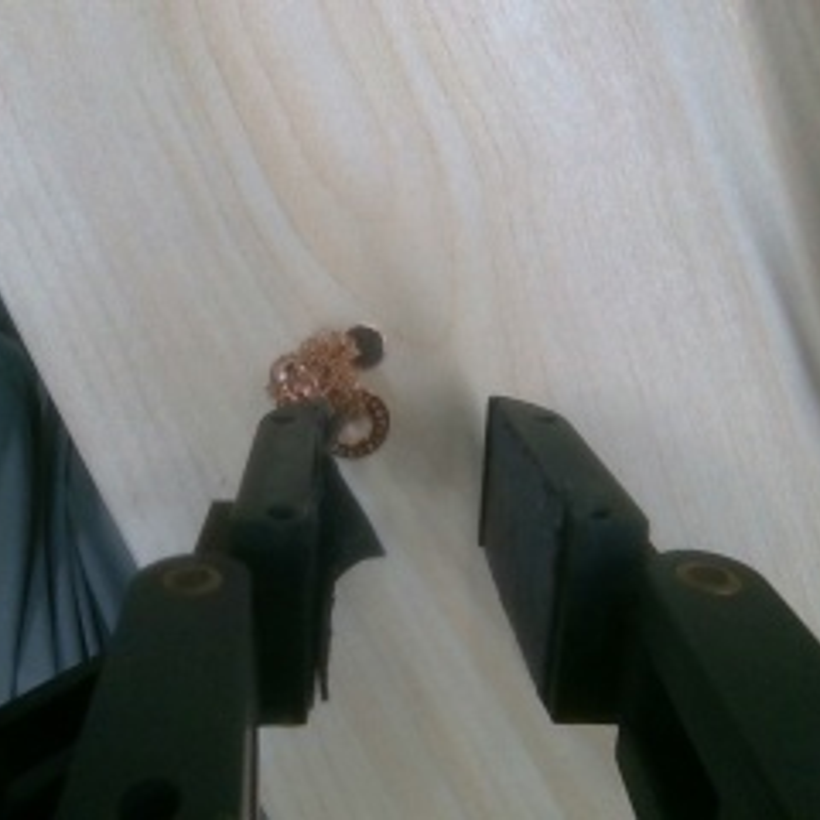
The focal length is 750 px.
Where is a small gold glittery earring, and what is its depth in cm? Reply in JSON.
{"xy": [312, 374], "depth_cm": 12.0}
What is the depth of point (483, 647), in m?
0.127
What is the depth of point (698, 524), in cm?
12.0
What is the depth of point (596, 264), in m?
0.115
